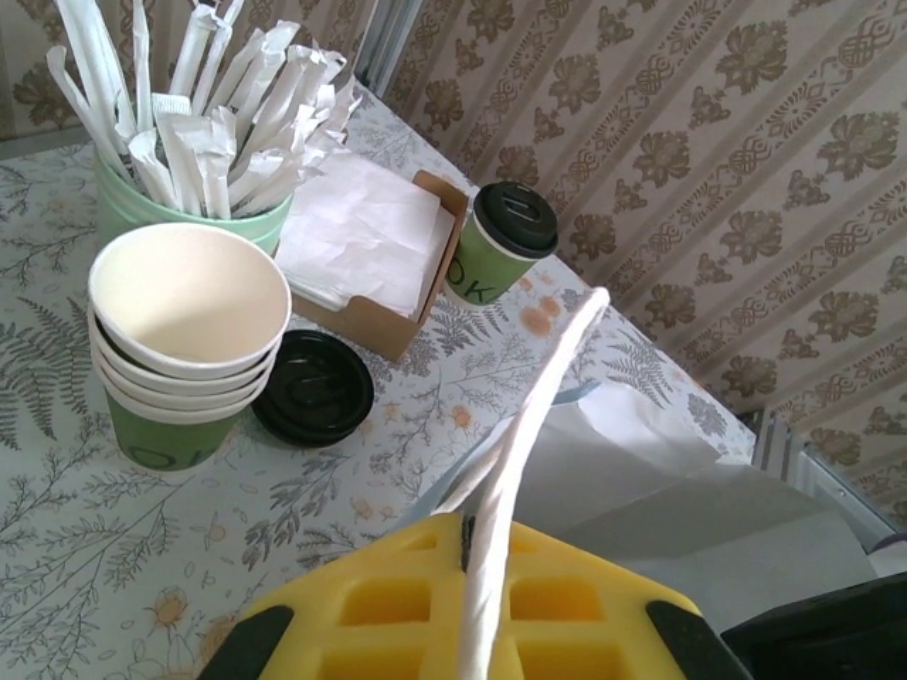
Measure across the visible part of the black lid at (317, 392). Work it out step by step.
Actual size ≈ 9.0 cm
Edge pixels: (293, 445), (341, 341)
Size in pixels = √((341 - 293)² + (445 - 341)²) = 115 px
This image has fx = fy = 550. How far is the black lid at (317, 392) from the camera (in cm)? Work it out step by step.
Distance from the camera = focal length × actual size / size in pixels = 550 × 9.0 / 115 = 43.0 cm
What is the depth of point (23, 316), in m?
0.37
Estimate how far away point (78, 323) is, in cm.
38.5
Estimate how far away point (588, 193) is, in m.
0.73
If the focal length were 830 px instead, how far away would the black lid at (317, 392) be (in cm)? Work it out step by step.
Distance from the camera = focal length × actual size / size in pixels = 830 × 9.0 / 115 = 65.0 cm
